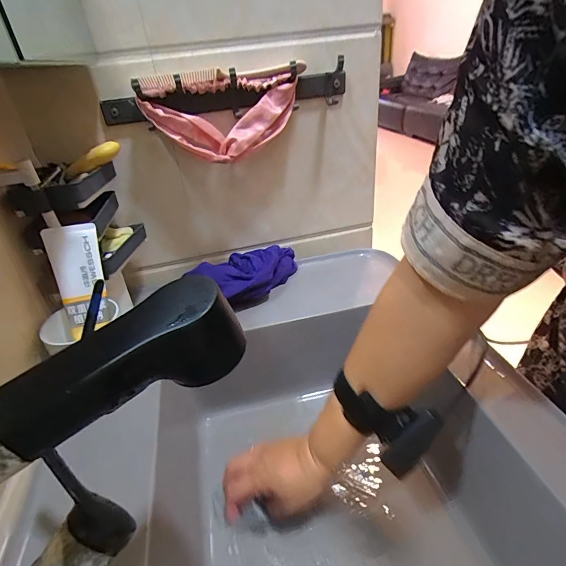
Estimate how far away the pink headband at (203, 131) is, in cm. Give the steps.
Edges: (137, 106), (296, 89)
Physical size ≈ 21.8 cm
Size in the image = √((296 − 137)² + (106 − 89)²) = 160 px
Focal length ≈ 360 px
Depth = focal length × physical size / size in the image = 360 × 21.8 / 160 = 49.0 cm
